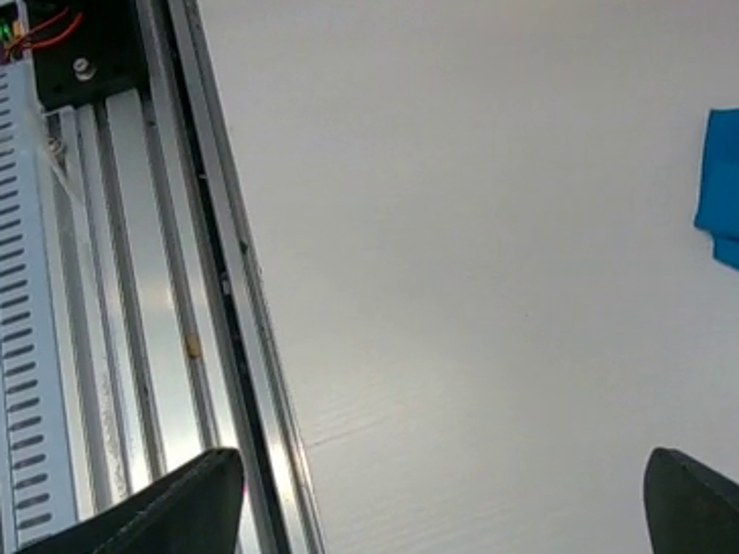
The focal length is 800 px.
Identify whichever of point [23, 169] and point [612, 167] lies farther from the camera.
(a) point [612, 167]
(b) point [23, 169]

(b) point [23, 169]

Work out how far point [238, 183] is from the camera's viewpoint.
(a) 26.6 cm
(b) 14.6 cm
(c) 87.3 cm
(d) 48.1 cm

(d) 48.1 cm

is point [675, 319] behind point [453, 23] depth-wise
(a) No
(b) Yes

(a) No

